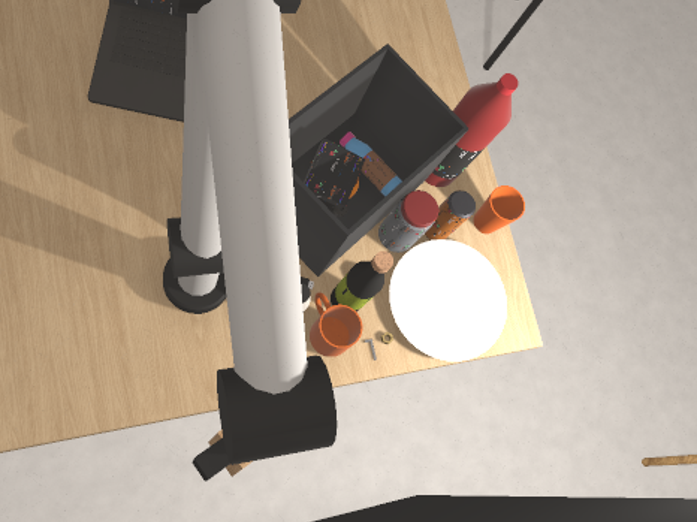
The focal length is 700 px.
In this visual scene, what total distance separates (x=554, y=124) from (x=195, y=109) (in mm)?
2257

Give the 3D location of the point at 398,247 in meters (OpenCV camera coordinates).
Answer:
(0.093, -0.025, 1.295)

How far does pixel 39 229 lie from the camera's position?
3.838 feet

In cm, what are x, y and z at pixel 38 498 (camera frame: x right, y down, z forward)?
(-84.7, 64.9, 186.3)

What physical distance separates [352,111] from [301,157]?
0.138m

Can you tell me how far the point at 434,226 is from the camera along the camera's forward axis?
4.283ft

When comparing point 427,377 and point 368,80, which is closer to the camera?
point 368,80

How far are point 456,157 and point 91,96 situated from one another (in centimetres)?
66.3

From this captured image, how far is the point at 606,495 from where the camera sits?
229.0 centimetres

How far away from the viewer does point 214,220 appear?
89.3 centimetres

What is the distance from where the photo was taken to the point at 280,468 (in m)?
2.050

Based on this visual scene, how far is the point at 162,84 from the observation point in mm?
1297

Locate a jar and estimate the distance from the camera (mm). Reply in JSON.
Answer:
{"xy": [409, 220], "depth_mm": 1197}

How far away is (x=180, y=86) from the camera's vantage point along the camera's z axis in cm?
130.5

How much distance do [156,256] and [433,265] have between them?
1.674 feet

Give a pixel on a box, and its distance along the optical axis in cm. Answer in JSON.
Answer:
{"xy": [334, 172], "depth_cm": 114.8}

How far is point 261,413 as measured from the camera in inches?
23.45

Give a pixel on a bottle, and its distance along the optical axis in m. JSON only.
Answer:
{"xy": [362, 281], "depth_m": 1.113}

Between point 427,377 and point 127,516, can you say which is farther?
point 427,377

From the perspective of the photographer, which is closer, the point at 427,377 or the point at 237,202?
the point at 237,202
